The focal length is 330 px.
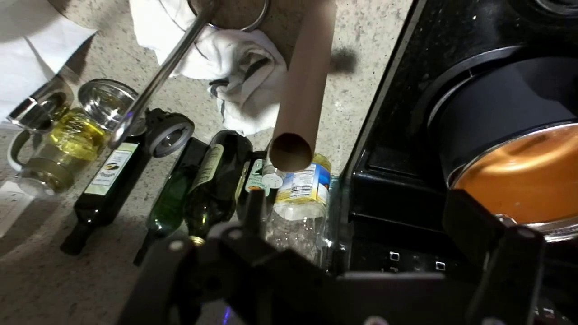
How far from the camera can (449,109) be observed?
46.9 centimetres

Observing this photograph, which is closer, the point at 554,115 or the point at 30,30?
the point at 554,115

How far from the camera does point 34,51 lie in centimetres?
45.8

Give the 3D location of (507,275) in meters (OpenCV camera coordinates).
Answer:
(0.057, 0.030, 0.087)

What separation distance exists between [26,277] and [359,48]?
2.108ft

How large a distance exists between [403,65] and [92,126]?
59.7 cm

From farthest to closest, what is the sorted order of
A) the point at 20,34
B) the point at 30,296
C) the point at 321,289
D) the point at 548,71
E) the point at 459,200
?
the point at 30,296 > the point at 20,34 > the point at 548,71 > the point at 459,200 > the point at 321,289

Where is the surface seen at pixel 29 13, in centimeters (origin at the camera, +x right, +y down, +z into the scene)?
(-38.2, -21.8, 48.4)

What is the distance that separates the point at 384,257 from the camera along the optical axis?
1.700 feet

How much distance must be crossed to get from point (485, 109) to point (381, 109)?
0.153m

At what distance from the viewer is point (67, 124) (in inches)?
25.68

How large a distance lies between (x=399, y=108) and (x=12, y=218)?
2.287 feet

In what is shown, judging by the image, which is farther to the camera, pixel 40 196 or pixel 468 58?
pixel 40 196

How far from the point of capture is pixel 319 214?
0.648 metres

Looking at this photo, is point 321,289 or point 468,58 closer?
point 321,289

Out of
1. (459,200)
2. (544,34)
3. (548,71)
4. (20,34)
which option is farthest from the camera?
(20,34)

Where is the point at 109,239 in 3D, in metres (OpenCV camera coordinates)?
(-0.329, 0.137, 0.597)

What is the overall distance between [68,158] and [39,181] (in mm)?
64

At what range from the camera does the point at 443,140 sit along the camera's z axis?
476 millimetres

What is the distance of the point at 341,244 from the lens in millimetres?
617

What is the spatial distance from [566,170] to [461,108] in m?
0.210

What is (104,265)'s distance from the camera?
1.864 feet

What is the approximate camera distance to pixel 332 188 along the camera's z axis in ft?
2.314
